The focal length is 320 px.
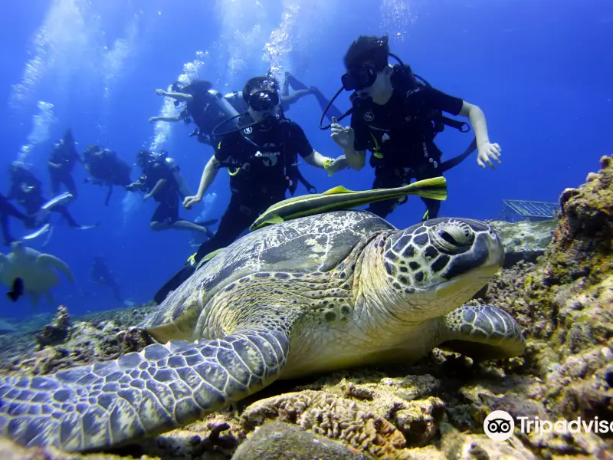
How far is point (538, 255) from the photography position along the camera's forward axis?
3.47m

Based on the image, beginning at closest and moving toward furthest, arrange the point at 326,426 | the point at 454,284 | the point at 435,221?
the point at 326,426
the point at 454,284
the point at 435,221

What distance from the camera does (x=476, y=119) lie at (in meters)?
3.83

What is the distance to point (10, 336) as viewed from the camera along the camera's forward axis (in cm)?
846

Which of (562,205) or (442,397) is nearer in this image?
(442,397)

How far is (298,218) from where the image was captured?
293 cm

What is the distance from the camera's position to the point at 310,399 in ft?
4.34

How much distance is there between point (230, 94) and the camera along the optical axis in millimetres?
10091

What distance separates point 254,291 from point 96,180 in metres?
13.0

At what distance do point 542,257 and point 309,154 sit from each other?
12.1ft

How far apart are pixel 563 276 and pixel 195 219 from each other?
1858 inches

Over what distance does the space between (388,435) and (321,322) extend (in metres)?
0.80

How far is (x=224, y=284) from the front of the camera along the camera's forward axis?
7.76 ft

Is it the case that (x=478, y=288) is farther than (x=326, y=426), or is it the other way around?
(x=478, y=288)

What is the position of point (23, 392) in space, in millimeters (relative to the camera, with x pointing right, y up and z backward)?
(-1052, -605, -1212)

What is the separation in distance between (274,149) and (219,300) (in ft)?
11.2

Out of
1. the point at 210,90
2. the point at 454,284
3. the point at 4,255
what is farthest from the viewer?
the point at 210,90

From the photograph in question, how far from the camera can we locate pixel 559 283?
2009 mm

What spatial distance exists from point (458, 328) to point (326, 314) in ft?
2.76

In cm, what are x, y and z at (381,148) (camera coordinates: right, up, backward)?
(103, 112, -441)

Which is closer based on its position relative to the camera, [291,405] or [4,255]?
[291,405]

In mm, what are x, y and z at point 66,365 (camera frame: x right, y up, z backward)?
(-2038, -1148, -2763)

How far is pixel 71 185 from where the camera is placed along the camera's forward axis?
14.8 metres
